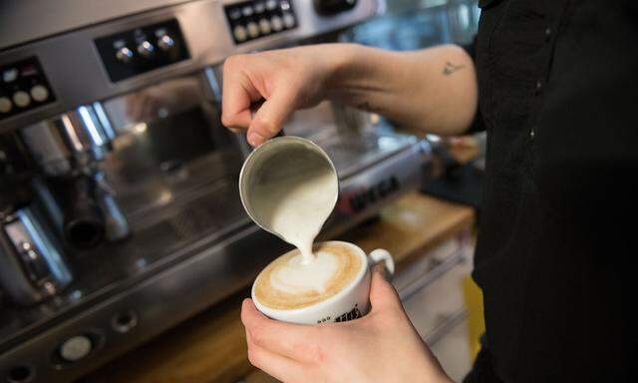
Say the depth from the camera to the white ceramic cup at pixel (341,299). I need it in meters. 0.417
